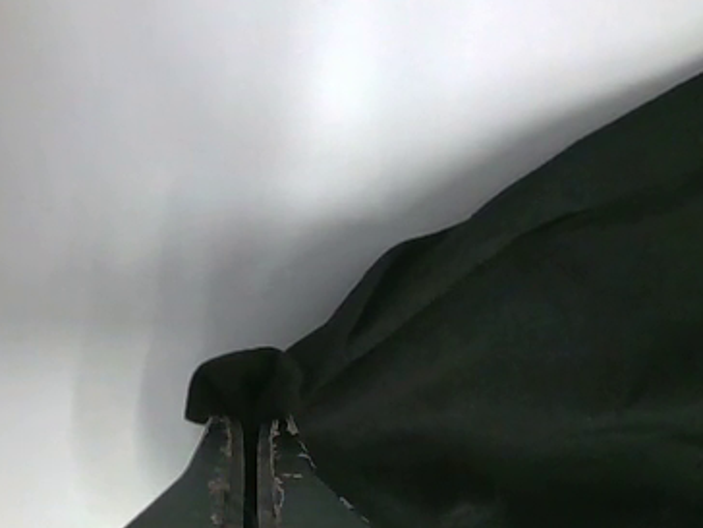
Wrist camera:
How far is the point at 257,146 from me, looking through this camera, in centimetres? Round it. Approx. 16 cm.
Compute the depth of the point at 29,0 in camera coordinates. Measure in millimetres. Approx. 141 mm.
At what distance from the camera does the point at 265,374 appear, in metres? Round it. Approx. 0.15 m.
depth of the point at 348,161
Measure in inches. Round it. Approx. 7 in.
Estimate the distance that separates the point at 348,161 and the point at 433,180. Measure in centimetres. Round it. Approx. 2 cm.
